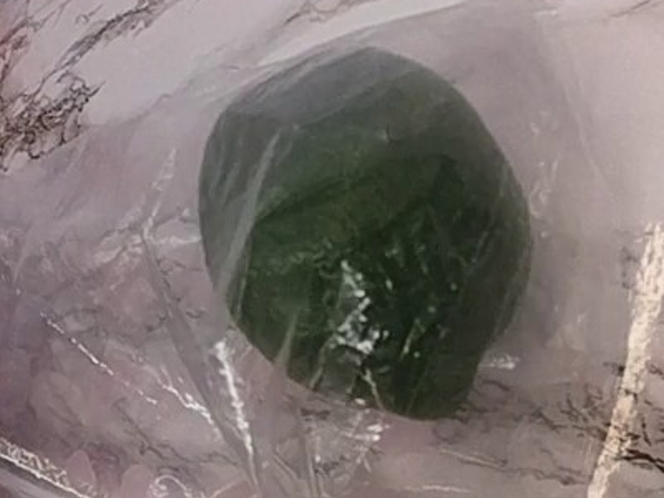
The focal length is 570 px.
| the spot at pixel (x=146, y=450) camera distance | 17.0 cm |
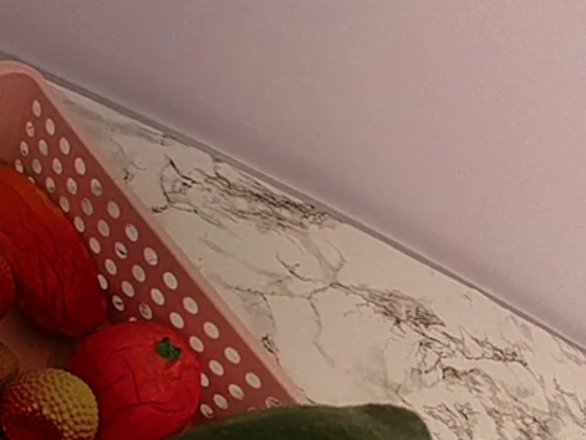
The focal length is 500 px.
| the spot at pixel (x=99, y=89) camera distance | 38.7 cm |
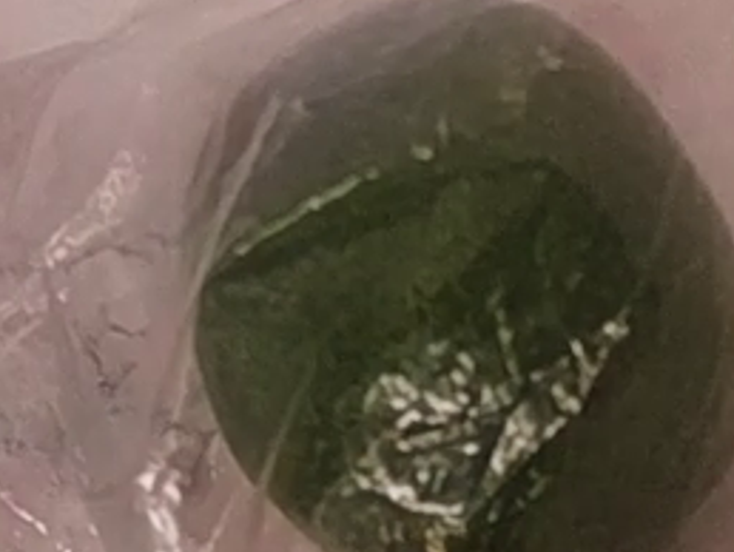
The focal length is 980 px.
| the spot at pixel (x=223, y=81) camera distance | 22.4 cm |
